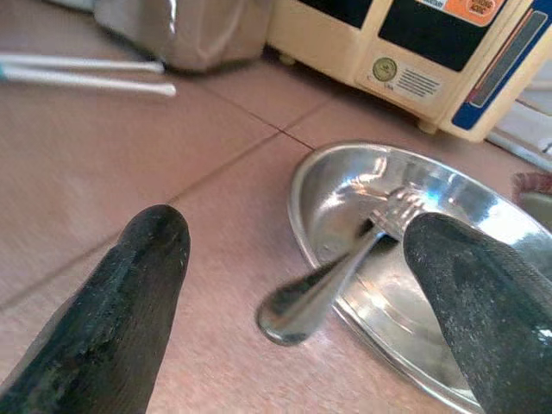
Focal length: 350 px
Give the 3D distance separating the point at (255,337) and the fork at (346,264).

Straight line: 0.046 m.

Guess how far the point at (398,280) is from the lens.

Maybe 0.174 m.

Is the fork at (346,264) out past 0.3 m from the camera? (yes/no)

No

